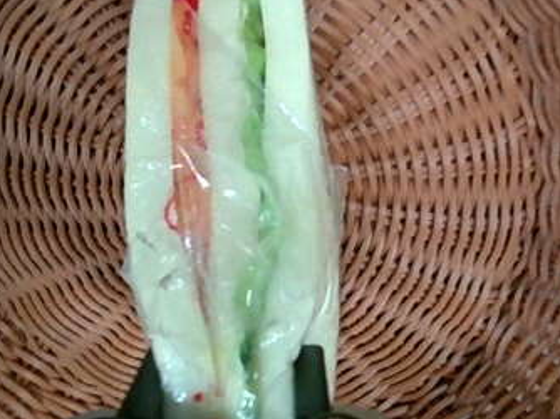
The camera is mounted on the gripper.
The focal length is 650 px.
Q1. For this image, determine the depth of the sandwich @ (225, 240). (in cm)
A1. 14.4 centimeters

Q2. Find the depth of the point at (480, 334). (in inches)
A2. 9.6 inches

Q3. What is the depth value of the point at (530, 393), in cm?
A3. 22.2 centimeters

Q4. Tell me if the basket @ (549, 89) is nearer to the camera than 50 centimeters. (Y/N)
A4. Y

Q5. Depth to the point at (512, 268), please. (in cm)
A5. 23.2 centimeters

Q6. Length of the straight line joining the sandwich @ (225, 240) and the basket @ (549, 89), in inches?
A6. 4.8 inches

